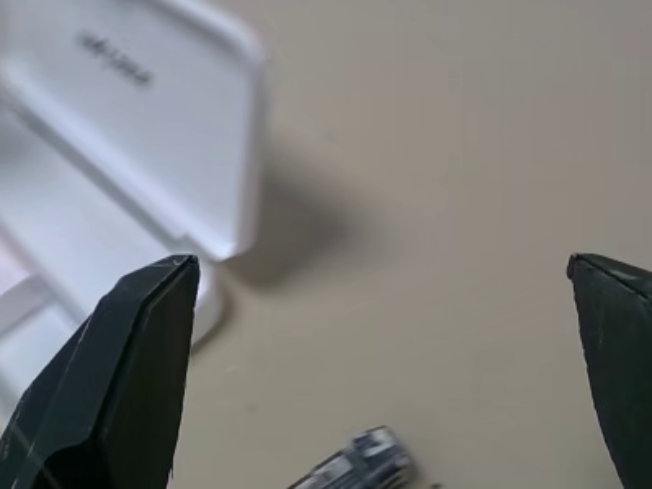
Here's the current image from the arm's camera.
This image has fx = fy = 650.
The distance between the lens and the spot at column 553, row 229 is 25cm.
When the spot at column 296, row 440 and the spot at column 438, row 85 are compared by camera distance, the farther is the spot at column 438, row 85.
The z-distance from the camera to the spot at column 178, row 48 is 22cm.
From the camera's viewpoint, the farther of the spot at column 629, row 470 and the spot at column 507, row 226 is the spot at column 507, row 226.
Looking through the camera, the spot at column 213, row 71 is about 21cm away.
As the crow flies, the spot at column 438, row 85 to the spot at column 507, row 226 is 9cm.
